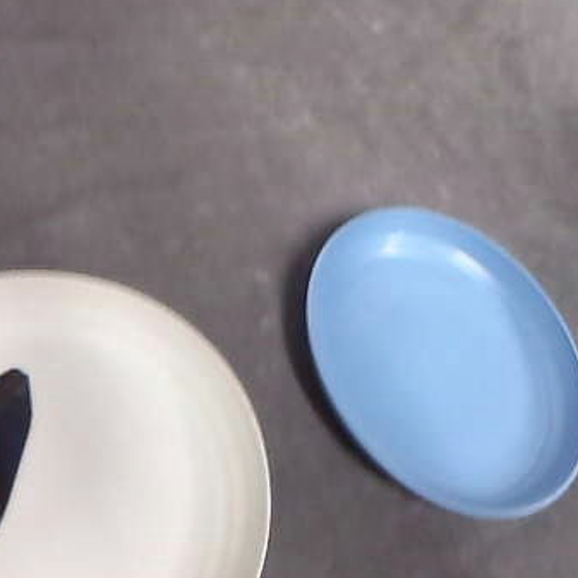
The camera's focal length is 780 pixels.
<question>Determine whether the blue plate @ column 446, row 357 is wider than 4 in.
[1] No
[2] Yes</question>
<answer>2</answer>
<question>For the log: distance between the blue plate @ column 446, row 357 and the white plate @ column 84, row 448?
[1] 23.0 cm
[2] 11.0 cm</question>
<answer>1</answer>
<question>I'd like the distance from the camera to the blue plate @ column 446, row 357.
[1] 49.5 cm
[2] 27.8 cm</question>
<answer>1</answer>
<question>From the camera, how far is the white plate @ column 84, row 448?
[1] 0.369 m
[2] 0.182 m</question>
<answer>1</answer>
